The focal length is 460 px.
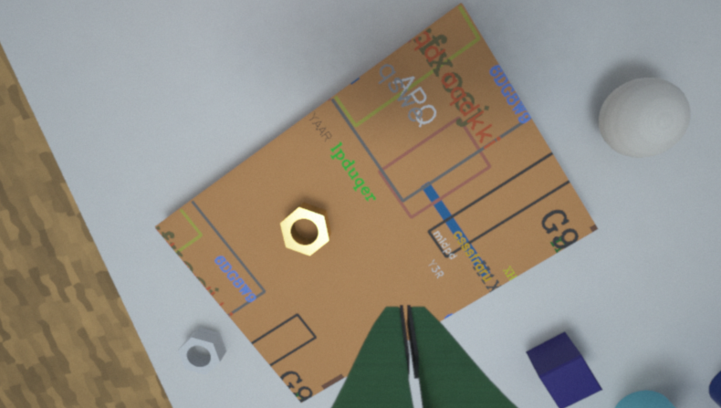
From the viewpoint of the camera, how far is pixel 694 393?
31.0 centimetres

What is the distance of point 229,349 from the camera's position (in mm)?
323

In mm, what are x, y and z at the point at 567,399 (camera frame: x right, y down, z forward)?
(130, 123, 284)

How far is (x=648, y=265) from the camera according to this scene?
0.949 feet

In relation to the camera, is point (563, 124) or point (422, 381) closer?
point (422, 381)

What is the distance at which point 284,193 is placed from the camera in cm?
27.4

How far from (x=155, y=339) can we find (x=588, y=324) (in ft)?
0.980

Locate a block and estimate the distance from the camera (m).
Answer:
(563, 371), 0.279 m

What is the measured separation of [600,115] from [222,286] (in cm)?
24.7

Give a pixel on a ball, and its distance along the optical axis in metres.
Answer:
(644, 117), 0.228 metres

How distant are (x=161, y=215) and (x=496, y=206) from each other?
213mm

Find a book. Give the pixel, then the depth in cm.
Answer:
(395, 203), 27.2 cm

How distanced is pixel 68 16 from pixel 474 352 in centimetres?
33.1

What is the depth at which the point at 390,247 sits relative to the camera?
279 mm

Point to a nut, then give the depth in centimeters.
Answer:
[299,240], 27.3 centimeters

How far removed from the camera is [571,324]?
11.91 inches

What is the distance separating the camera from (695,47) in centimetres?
25.6

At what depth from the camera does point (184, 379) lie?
1.086 ft

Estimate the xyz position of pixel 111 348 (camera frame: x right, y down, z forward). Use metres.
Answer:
(-0.619, 0.359, 1.141)

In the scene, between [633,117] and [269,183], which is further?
[269,183]

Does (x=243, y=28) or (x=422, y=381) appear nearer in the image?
(x=422, y=381)
